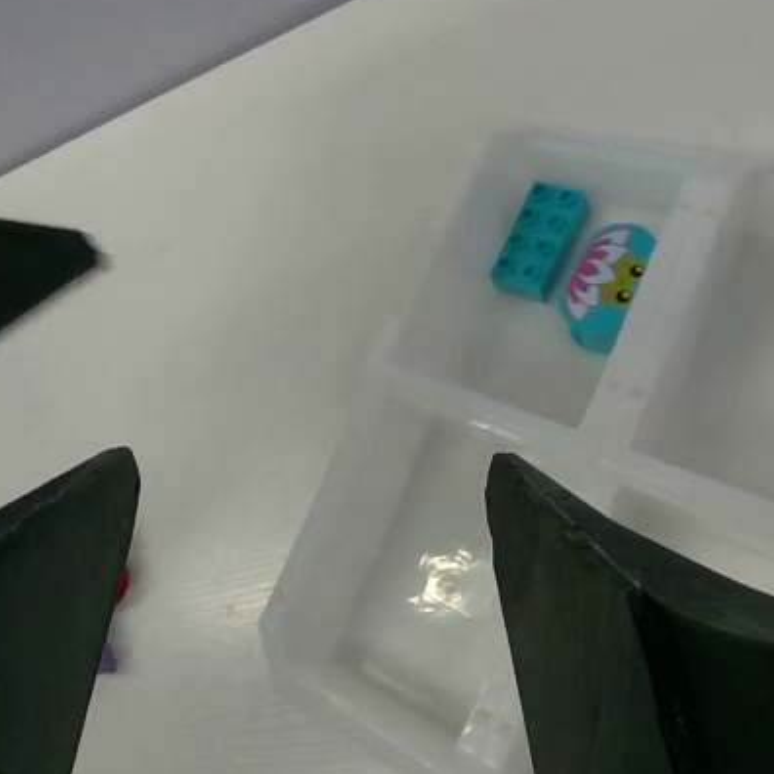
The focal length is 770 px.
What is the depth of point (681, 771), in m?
0.065
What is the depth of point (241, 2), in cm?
56.4
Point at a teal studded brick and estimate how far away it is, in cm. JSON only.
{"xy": [548, 225], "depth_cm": 42.1}
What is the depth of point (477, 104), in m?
0.489
